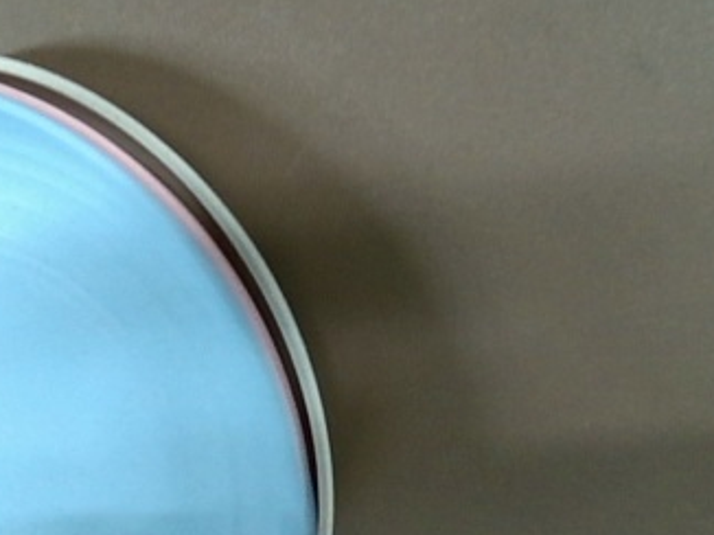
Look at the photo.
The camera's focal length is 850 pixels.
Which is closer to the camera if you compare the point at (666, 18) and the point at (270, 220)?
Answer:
I'd say the point at (666, 18).
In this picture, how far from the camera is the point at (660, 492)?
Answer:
I'd say 19.3 cm.
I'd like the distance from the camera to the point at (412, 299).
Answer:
Roughly 19.8 cm.
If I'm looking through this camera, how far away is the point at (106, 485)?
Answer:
I'd say 20.6 cm.
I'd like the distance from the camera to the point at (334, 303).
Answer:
The point at (334, 303) sits about 20.2 cm away.
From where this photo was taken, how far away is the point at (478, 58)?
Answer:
18.5 cm or so.
